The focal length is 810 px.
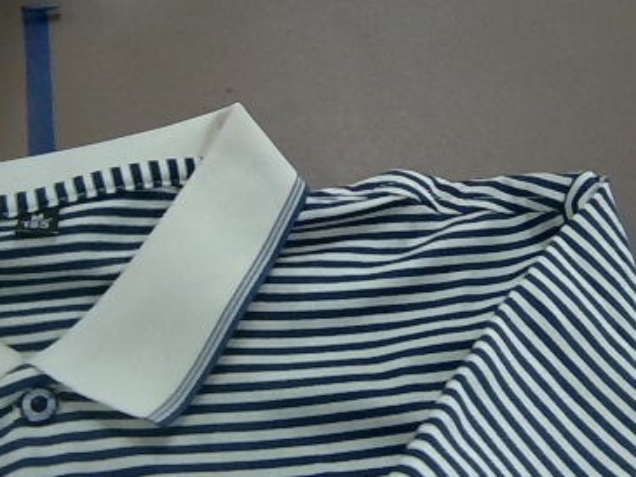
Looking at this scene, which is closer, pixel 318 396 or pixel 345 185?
pixel 318 396

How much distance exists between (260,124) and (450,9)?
0.355ft

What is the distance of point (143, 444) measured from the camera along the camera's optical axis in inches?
9.99

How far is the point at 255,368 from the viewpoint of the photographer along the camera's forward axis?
0.270 m

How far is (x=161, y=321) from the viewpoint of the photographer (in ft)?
0.870

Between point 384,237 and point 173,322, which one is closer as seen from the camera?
point 173,322

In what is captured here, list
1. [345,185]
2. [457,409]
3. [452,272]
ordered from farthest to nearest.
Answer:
[345,185], [452,272], [457,409]

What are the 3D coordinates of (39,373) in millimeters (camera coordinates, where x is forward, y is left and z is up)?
(256, 88, -42)

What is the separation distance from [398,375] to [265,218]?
0.230ft

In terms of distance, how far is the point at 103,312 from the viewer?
266 millimetres

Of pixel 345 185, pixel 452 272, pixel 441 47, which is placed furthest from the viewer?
pixel 441 47

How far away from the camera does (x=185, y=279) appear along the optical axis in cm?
27.1

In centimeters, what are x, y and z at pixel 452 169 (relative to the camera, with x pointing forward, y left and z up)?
(32.0, -5.3, 2.7)

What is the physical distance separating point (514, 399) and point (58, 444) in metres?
0.142

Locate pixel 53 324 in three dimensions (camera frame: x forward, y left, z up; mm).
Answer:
(270, 88, -29)

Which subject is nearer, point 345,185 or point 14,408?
point 14,408

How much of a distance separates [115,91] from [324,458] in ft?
0.554

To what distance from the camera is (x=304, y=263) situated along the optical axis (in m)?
0.287

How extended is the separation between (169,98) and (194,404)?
5.07 inches

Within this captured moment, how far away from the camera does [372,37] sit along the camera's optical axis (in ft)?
1.146

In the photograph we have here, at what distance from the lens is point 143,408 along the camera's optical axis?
0.253 metres

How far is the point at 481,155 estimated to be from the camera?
32.3cm

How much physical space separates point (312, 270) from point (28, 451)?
0.108 meters
